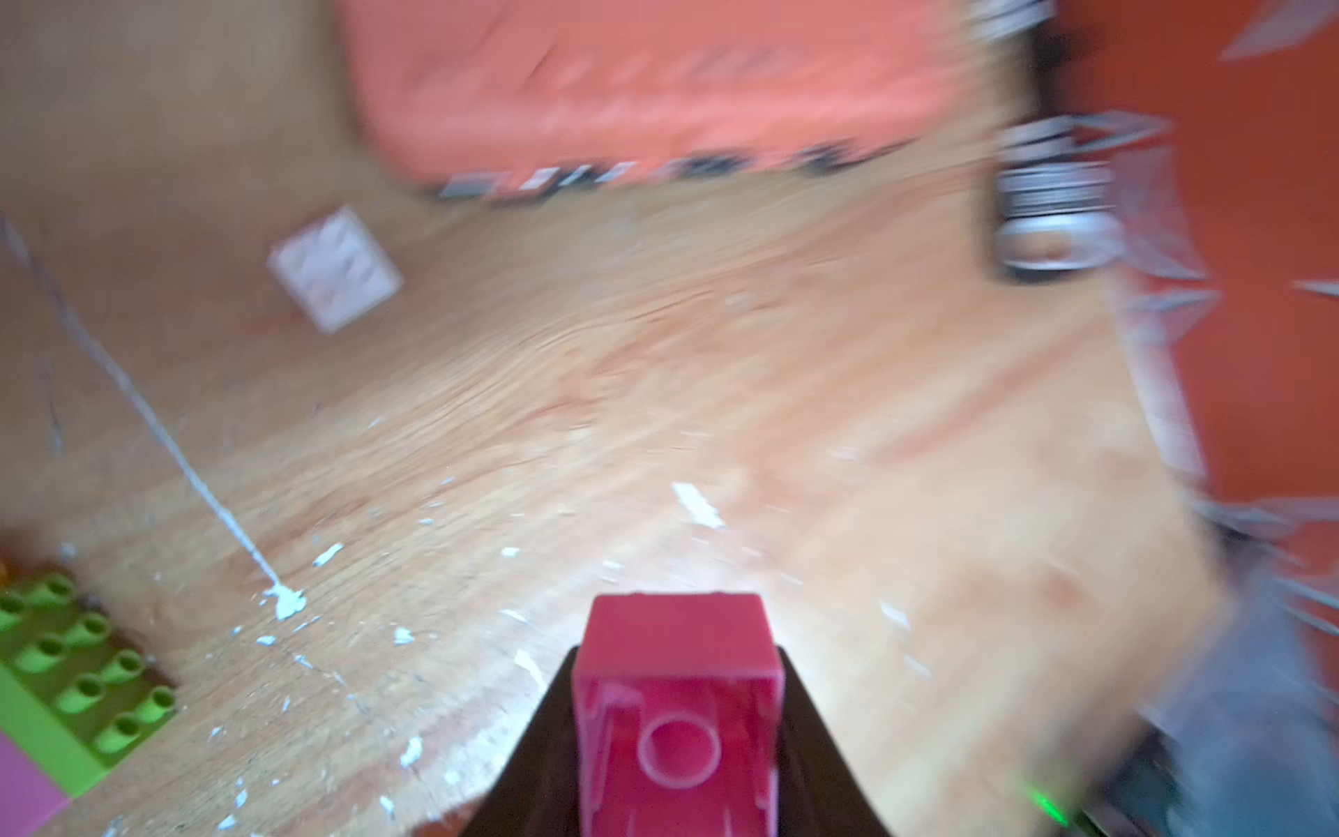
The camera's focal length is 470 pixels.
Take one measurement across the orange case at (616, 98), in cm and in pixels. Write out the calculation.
Real size ~ 26.9 cm
Edges: (355, 98), (946, 98)
Size in pixels = 946 - 355 = 591 px
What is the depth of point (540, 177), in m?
0.20
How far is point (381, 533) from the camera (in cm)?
19.8
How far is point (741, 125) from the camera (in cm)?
20.7
